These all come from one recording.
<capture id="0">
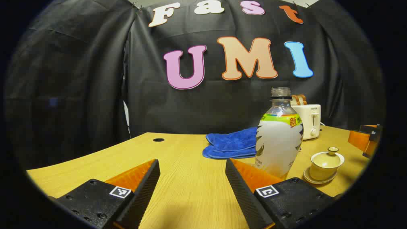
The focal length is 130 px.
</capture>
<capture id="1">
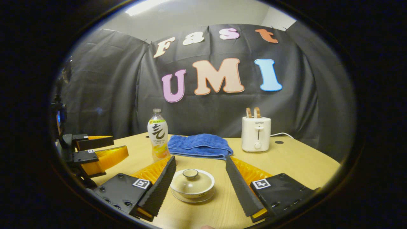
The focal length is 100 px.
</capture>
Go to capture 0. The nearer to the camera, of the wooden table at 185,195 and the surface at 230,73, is the wooden table at 185,195.
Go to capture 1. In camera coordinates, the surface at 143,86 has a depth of 102cm.
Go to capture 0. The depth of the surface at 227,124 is 76cm.
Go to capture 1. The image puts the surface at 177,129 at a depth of 93cm.
